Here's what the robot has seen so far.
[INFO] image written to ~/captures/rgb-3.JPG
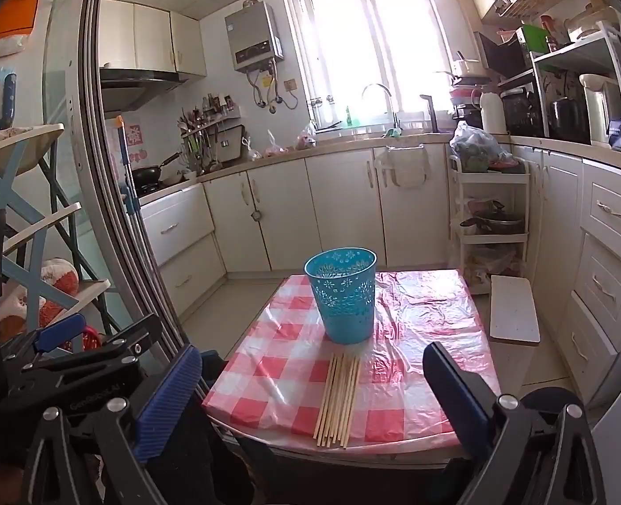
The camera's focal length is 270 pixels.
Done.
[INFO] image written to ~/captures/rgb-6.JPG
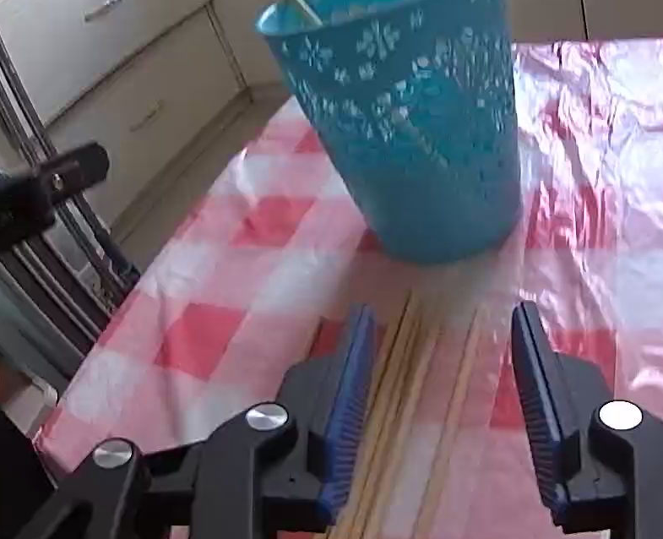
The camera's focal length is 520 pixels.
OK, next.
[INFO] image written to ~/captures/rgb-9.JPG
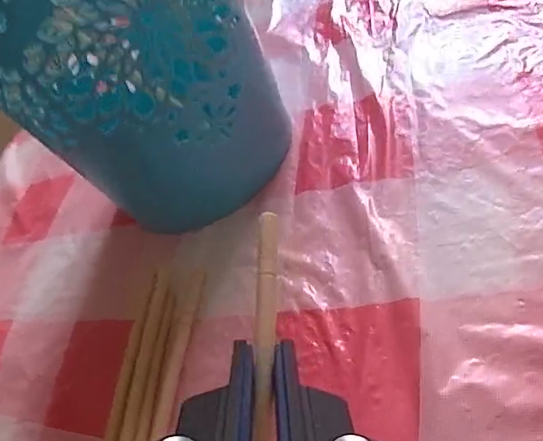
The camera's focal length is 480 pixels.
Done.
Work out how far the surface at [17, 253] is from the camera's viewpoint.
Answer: 11.0 in
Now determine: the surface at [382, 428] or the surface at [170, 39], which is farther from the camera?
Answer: the surface at [170, 39]
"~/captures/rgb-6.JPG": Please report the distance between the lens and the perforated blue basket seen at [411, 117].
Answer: 9.0 in
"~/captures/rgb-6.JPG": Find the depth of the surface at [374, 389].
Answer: 10.0 in
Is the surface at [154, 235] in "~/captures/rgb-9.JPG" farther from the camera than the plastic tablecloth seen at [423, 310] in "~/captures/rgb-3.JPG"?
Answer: no
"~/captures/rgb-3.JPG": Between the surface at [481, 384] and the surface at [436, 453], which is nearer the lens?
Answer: the surface at [481, 384]
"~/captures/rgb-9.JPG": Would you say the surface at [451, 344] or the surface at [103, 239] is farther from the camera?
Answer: the surface at [103, 239]
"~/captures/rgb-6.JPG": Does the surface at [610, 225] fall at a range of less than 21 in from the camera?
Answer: yes
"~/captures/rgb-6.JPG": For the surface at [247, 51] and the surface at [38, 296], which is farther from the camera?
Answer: the surface at [247, 51]
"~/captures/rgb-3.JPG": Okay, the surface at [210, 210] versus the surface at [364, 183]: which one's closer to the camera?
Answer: the surface at [364, 183]
